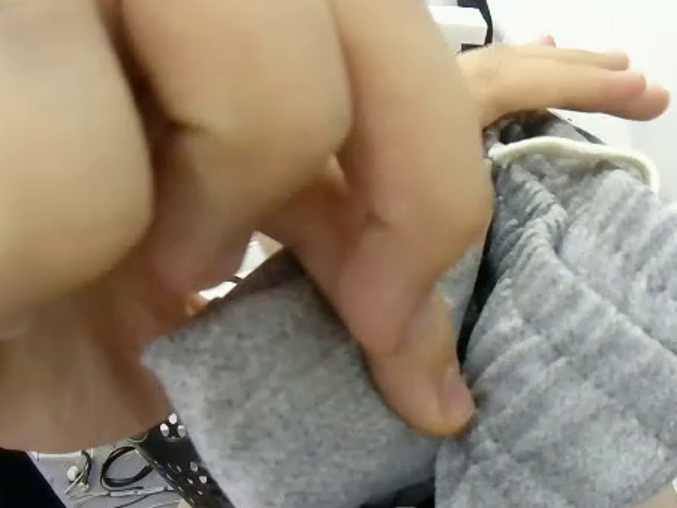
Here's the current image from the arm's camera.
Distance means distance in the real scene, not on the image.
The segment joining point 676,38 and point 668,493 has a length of 1.54 metres.
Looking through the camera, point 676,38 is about 1.39 metres away.
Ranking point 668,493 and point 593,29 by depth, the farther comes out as point 593,29.
